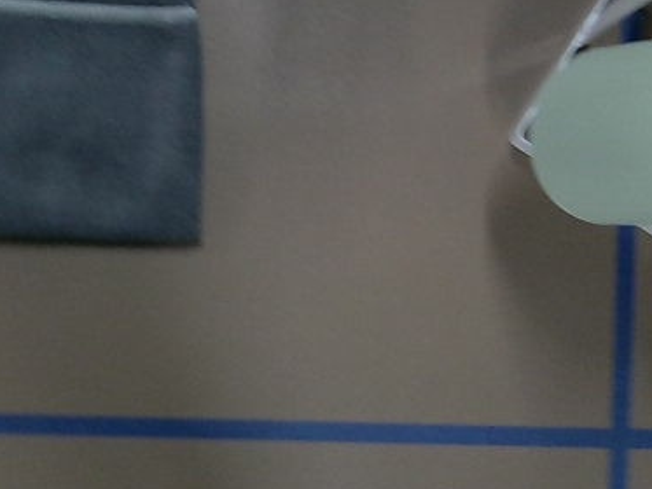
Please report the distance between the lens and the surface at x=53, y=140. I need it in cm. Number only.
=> 38.5
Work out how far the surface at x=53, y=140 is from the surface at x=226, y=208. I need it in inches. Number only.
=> 3.5
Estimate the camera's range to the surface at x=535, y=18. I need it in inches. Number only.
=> 16.3
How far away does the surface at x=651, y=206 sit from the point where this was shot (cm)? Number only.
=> 30.8
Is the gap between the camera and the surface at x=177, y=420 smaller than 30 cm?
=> nope
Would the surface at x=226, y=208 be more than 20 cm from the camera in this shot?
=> yep
